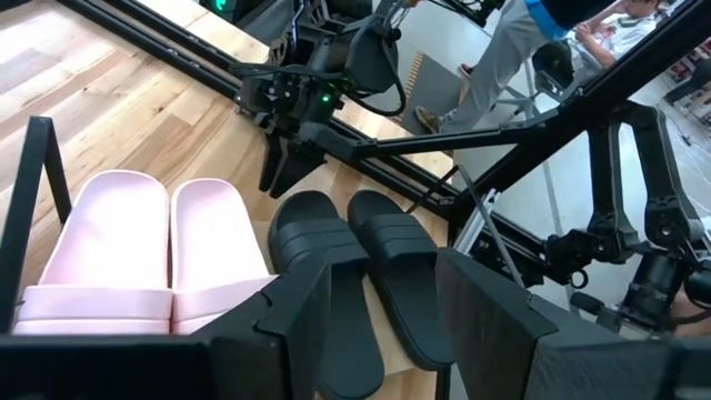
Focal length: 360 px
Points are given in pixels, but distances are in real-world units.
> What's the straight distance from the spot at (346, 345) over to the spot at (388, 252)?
Roughly 11.5 cm.
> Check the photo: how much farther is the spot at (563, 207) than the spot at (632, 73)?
It's 229.3 cm farther away.
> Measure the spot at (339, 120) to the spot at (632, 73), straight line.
43.7 cm
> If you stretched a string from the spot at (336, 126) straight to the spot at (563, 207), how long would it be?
About 260.7 cm apart.
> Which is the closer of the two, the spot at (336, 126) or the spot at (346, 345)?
The spot at (346, 345) is nearer the lens.
